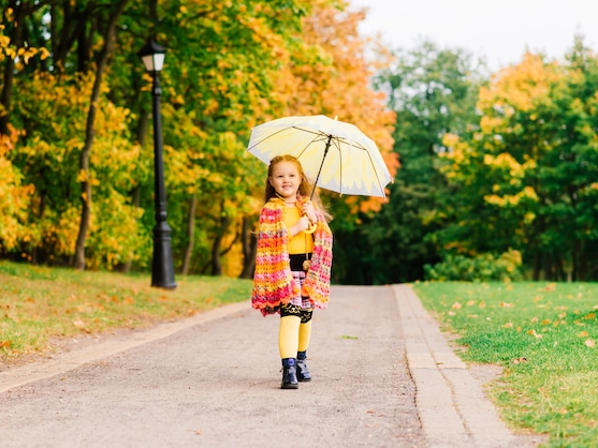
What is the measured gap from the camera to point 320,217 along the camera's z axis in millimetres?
6340

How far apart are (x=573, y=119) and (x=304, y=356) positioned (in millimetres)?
24434

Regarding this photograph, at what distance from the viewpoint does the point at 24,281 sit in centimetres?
1299

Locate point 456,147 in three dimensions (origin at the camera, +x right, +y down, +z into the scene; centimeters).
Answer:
(643, -313, 3292)

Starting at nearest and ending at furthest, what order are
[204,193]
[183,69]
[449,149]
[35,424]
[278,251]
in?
1. [35,424]
2. [278,251]
3. [183,69]
4. [204,193]
5. [449,149]

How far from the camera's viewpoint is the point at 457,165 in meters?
32.9

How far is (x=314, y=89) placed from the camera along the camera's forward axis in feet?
83.8

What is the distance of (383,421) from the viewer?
4888 mm

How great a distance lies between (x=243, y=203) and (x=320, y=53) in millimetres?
7333

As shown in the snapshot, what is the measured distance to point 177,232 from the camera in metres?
27.6

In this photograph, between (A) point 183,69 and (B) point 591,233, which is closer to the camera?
(A) point 183,69

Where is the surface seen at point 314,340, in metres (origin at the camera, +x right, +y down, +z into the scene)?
(0.17, 1.33, 9.21)

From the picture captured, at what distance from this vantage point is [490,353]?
291 inches

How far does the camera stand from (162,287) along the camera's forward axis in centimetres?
1509

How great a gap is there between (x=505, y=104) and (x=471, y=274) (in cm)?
992

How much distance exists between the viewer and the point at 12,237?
1440 cm

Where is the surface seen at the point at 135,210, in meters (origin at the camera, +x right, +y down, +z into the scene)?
(-3.92, -0.32, 19.41)

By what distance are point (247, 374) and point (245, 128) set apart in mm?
14110

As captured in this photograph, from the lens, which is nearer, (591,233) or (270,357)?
(270,357)

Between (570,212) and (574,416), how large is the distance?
81.2 feet

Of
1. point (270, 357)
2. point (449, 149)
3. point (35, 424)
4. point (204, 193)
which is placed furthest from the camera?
point (449, 149)

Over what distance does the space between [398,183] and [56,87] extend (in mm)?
25005

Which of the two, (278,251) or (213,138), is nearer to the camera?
(278,251)
